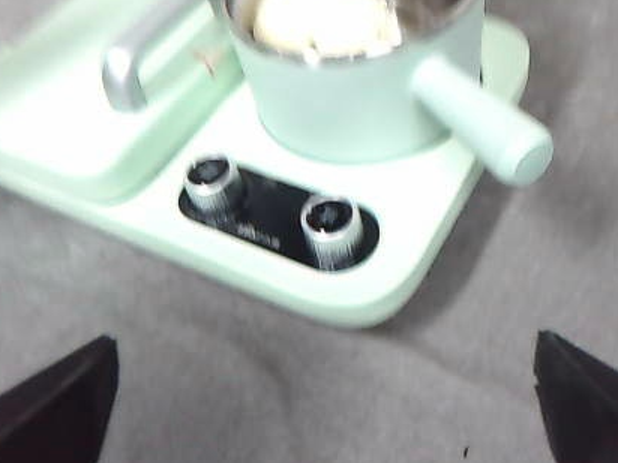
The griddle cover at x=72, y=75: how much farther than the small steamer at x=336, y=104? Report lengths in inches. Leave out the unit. 3.7
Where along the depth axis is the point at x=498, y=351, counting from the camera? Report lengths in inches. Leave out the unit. 15.1
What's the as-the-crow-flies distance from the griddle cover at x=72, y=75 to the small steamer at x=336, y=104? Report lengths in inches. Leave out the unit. 8.0
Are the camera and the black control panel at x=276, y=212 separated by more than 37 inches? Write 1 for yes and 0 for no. 0
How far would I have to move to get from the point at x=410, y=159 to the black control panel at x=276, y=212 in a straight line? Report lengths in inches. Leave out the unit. 3.4
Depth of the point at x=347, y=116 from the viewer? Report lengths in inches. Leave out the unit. 14.9
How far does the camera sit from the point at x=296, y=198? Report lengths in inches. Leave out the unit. 15.9
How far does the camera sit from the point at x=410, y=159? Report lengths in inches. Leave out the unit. 16.0
